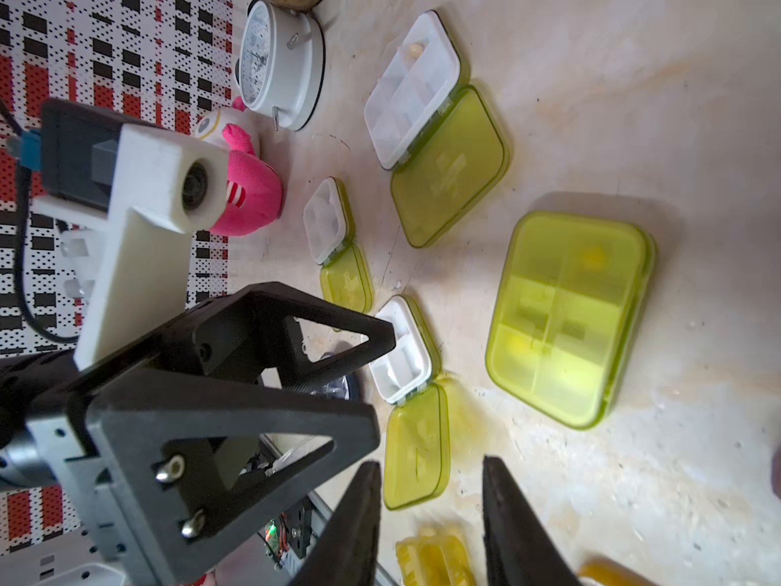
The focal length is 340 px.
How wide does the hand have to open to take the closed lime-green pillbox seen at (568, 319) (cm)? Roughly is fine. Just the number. 7
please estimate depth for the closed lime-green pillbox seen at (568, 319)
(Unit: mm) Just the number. 168
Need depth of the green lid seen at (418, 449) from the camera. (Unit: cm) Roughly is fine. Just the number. 24
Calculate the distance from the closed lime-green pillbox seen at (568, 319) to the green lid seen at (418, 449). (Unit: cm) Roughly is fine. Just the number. 13
